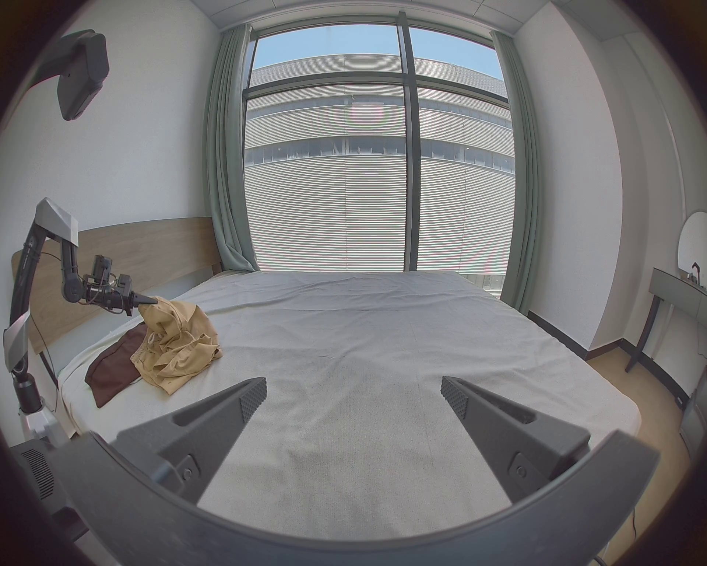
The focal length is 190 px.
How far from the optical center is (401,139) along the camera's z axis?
4.196 ft

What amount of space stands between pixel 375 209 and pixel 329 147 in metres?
0.604

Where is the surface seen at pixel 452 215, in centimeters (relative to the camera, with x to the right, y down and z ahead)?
(77.2, -52.5, 134.4)

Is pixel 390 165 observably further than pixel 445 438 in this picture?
Yes

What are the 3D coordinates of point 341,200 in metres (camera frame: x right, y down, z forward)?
(-0.088, -0.636, 1.407)

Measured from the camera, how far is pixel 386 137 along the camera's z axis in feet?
4.175

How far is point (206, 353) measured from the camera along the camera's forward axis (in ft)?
1.451

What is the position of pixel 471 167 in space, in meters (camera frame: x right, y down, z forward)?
(0.943, -0.914, 1.223)

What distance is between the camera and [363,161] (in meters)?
1.328

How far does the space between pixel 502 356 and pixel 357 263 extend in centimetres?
122.9

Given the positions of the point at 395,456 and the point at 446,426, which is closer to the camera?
the point at 395,456

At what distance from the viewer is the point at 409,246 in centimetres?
143.6

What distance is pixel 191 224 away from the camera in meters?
1.102

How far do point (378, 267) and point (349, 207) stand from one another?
1.767 ft

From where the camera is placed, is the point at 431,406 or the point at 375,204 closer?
the point at 431,406

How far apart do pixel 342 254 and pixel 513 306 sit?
156.9cm

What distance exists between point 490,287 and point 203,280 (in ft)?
7.929

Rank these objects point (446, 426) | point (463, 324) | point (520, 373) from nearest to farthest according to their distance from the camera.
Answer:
point (446, 426), point (520, 373), point (463, 324)

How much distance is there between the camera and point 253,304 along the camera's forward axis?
0.841 m

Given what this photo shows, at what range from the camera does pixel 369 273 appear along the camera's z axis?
1.376 metres

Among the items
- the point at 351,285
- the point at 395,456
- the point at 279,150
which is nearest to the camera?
the point at 395,456

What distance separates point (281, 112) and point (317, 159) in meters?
0.560

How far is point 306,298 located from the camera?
0.934 metres
